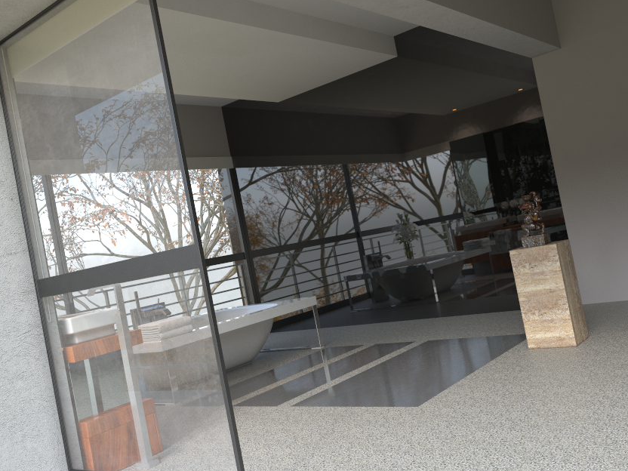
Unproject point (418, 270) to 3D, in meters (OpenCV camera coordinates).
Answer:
(1.12, 0.37, 7.18)

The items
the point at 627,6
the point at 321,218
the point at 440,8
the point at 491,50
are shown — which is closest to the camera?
the point at 440,8

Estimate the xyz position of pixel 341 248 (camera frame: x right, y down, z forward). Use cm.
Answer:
(32, 15, 776)

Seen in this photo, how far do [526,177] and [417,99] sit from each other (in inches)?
55.6

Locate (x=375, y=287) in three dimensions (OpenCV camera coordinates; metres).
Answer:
(0.69, 0.59, 7.54)

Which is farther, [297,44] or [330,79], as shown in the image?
[330,79]

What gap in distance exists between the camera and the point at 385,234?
291 inches

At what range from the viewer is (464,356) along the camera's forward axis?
4860mm

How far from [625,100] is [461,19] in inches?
82.3

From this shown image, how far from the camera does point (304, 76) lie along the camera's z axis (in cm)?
714

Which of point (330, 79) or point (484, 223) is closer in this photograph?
point (484, 223)

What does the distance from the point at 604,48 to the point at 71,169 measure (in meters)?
4.54

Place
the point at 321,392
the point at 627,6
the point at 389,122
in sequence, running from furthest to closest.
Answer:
the point at 389,122, the point at 627,6, the point at 321,392

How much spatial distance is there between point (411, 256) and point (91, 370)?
532cm

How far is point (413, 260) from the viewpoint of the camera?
721cm

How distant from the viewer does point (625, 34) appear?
5747 mm

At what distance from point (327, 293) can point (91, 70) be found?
428 centimetres

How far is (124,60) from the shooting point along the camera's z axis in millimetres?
4252

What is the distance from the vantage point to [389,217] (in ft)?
24.0

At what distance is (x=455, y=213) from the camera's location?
6.86m

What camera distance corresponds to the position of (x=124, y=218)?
4.63 m

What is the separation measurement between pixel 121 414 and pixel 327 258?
5.87m

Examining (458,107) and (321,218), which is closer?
(458,107)
